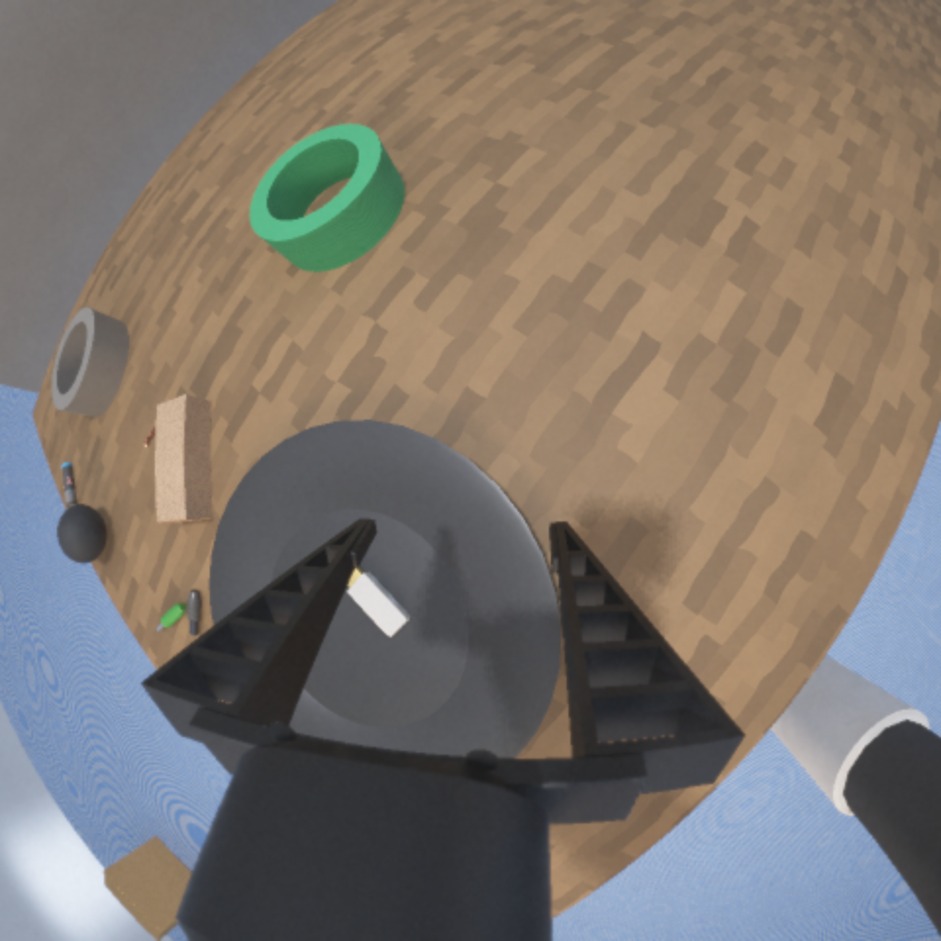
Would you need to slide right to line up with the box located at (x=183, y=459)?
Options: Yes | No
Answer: No
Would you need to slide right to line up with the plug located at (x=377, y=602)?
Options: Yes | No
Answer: No
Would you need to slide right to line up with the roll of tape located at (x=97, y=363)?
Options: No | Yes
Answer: No
